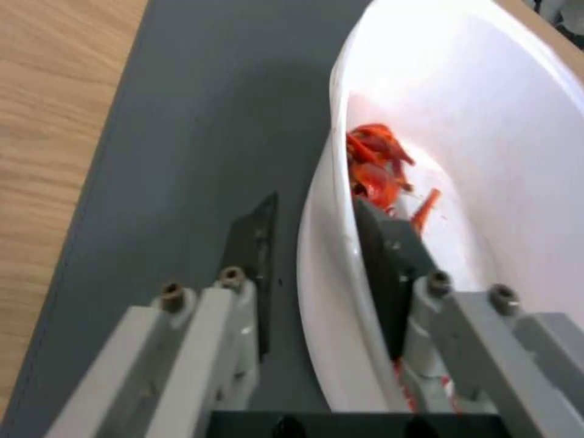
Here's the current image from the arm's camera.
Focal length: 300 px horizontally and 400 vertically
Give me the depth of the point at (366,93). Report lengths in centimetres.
19.9 centimetres

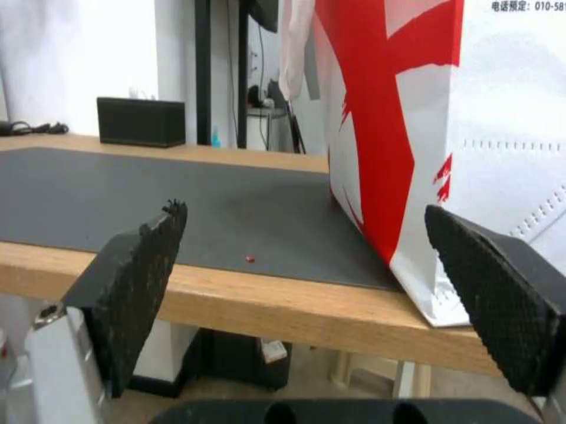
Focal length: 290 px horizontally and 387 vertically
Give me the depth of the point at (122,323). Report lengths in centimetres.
7.9 centimetres

